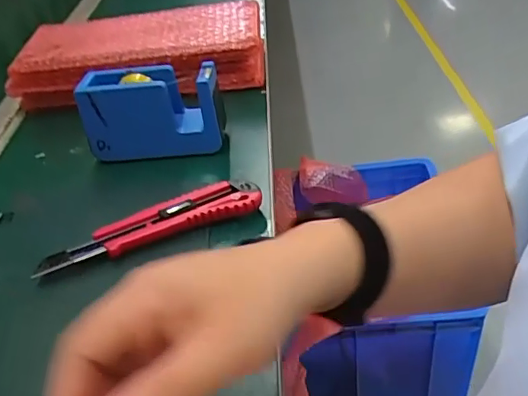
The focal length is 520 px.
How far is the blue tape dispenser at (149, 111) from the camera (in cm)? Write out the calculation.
Edges: (81, 118), (222, 106)
Actual span across the view ~ 14.1 cm
Apparent span = sqrt((222 - 81)**2 + (118 - 106)**2) = 142 px
Depth = focal length * actual span / apparent span = 520 * 14.1 / 142 = 51.6 cm
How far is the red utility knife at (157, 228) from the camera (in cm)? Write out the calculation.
Edges: (39, 263), (262, 192)
Actual span across the view ~ 18.9 cm
Apparent span = sqrt((262 - 39)**2 + (263 - 192)**2) = 234 px
Depth = focal length * actual span / apparent span = 520 * 18.9 / 234 = 42.0 cm
